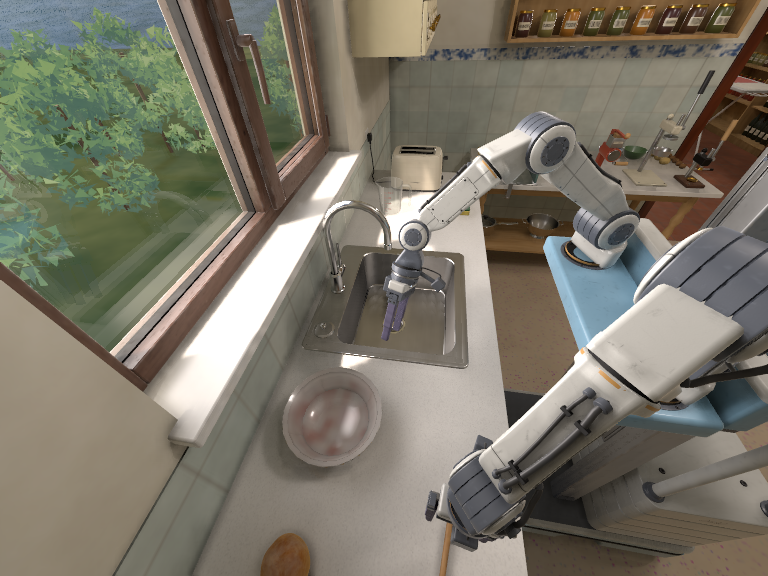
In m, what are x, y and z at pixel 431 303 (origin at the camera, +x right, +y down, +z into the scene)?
(0.201, 0.066, 1.269)

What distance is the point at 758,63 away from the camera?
13.415ft

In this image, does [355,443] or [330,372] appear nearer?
[355,443]

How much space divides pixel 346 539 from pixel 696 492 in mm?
1025

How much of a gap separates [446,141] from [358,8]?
1383 millimetres

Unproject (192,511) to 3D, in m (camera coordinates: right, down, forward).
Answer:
(-0.354, 0.413, 0.553)

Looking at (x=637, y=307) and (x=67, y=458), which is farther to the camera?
(x=67, y=458)

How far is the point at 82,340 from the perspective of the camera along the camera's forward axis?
43.7 centimetres

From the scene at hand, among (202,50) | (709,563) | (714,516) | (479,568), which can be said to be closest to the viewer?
(479,568)

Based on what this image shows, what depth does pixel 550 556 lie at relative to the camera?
1.238m

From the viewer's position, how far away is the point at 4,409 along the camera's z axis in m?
0.290

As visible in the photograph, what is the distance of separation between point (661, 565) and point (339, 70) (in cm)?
233.5

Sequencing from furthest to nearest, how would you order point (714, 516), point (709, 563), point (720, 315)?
point (709, 563)
point (714, 516)
point (720, 315)

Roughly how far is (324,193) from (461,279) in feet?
1.932

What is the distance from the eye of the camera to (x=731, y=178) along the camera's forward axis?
3528 millimetres

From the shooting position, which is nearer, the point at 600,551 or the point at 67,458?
the point at 67,458

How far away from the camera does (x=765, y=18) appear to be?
165.5 centimetres

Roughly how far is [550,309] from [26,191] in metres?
38.983

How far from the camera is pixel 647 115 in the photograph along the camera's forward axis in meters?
2.045

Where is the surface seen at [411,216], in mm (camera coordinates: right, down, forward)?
(133, -346, 1448)

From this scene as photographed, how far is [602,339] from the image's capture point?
25.3 centimetres

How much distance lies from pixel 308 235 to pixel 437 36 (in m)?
1.897

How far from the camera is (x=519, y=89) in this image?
2.058 m
